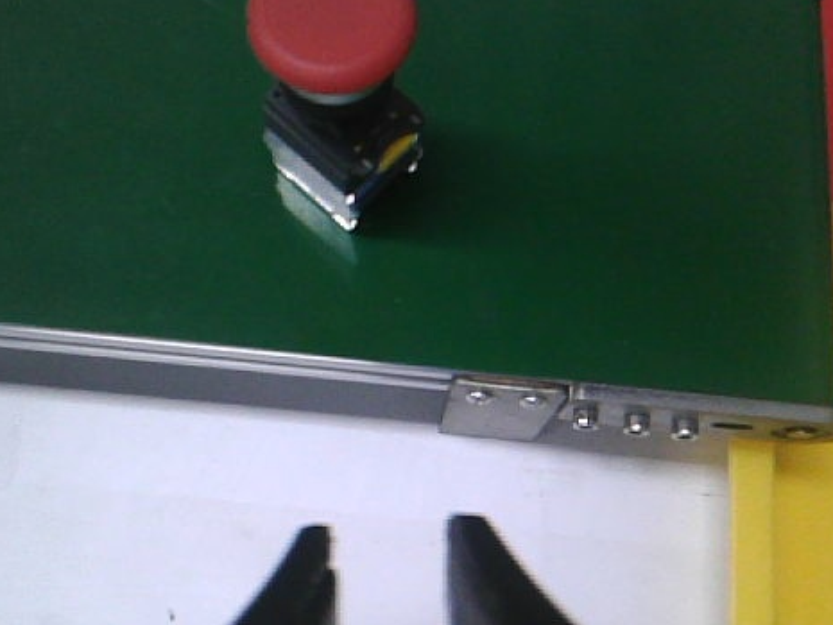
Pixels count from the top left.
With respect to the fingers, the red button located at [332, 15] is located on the left.
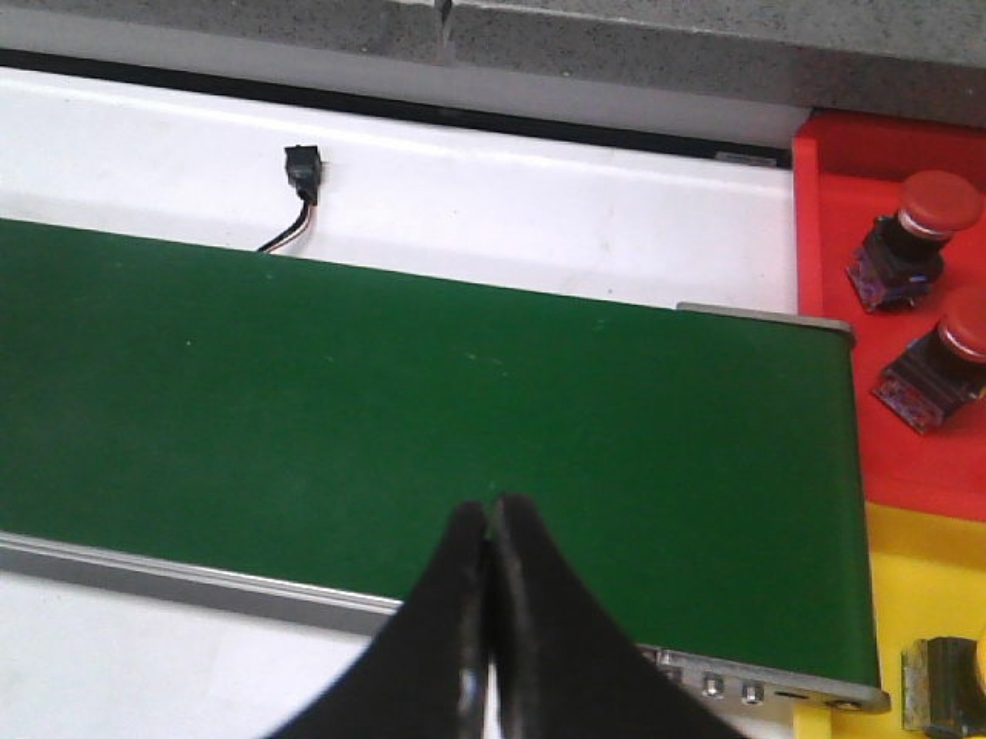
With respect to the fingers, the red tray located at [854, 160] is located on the right.
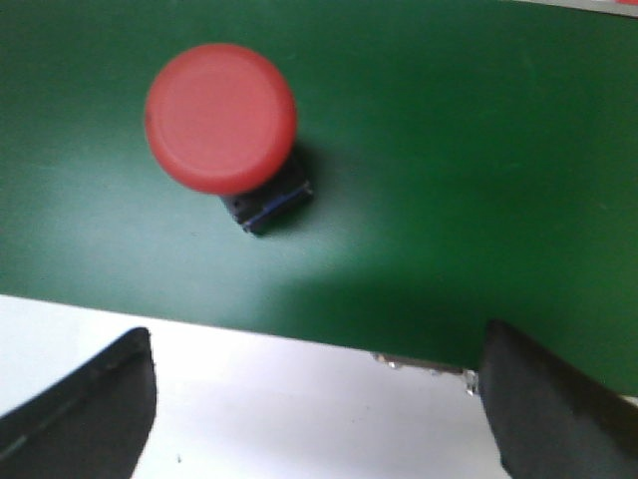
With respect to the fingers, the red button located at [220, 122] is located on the left.
